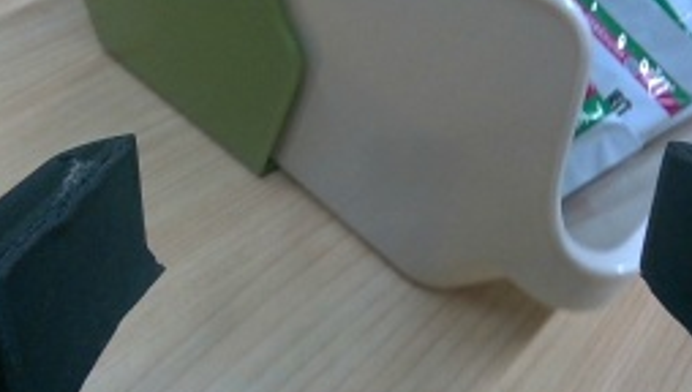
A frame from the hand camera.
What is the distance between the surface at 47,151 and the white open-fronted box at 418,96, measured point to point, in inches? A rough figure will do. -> 6 inches
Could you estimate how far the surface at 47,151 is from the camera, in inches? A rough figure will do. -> 9 inches
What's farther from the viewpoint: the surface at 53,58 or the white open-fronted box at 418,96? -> the surface at 53,58
